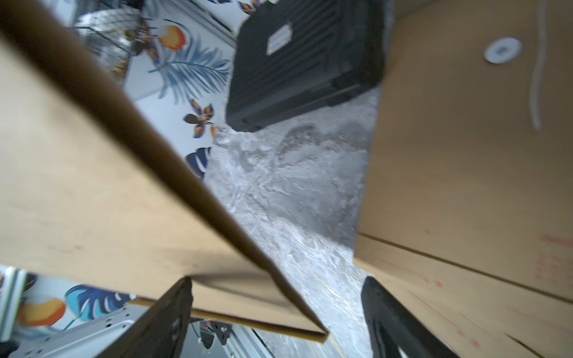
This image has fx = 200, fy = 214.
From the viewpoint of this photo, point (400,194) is ten inches away.
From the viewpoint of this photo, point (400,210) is ten inches away.
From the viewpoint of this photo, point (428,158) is ten inches away.
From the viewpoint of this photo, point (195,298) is six inches away.
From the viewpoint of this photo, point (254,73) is seventeen inches away.
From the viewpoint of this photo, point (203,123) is thirty inches away.
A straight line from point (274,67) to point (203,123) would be eighteen inches long.
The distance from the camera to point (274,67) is fifteen inches.
